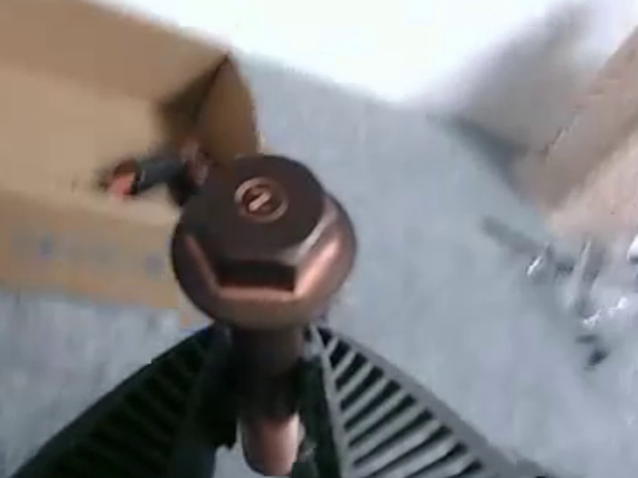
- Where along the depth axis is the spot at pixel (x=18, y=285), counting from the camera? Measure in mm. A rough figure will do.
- Close to 306mm.
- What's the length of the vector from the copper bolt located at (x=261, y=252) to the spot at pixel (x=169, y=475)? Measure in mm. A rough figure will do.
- About 29mm.
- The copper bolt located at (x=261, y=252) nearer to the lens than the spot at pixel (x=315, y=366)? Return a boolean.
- true
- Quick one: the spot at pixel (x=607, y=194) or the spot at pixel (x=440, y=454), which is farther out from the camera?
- The spot at pixel (x=607, y=194) is more distant.
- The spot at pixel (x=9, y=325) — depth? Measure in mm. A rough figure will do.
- Roughly 293mm from the viewpoint.
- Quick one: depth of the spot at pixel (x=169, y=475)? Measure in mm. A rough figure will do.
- I'd say 96mm.
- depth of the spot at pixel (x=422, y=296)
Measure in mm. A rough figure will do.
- 469mm, roughly.
